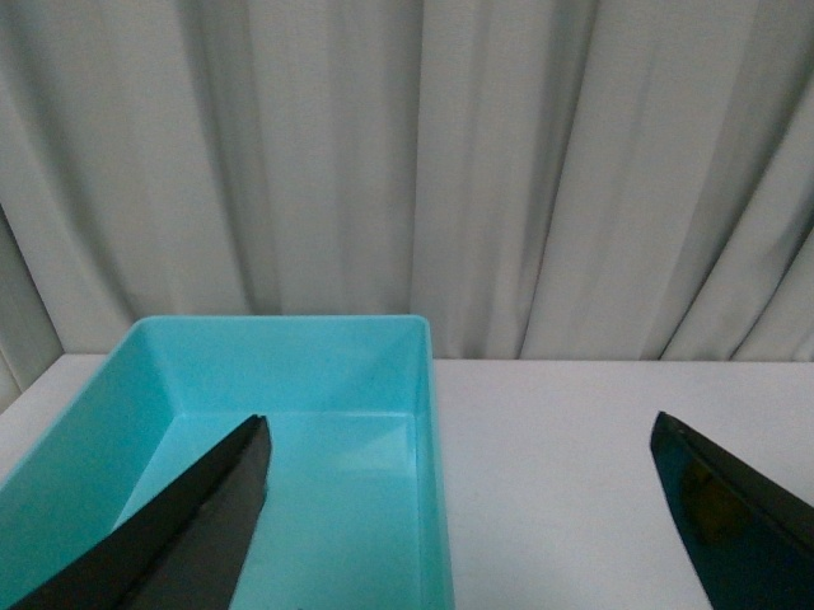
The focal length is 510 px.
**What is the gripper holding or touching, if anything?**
Nothing that can be seen

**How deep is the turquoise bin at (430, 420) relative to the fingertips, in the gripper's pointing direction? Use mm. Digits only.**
165

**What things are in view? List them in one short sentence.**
An empty turquoise bin, a white table, a grey curtain and two dark gripper fingers are in view.

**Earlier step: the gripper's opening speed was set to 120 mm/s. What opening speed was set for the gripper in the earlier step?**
The gripper's opening speed was set to 120 mm/s.

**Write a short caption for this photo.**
Gripper view of a tabletop scene

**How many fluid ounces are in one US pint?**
16 fluid ounces

